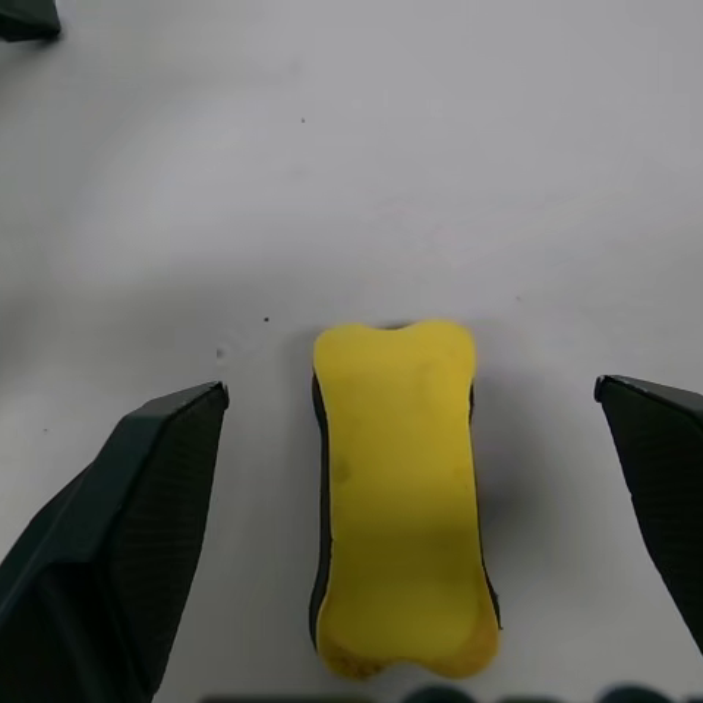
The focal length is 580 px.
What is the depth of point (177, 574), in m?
0.078
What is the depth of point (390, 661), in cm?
10.2
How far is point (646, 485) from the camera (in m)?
0.090
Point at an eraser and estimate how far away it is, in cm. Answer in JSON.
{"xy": [399, 484], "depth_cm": 11.4}
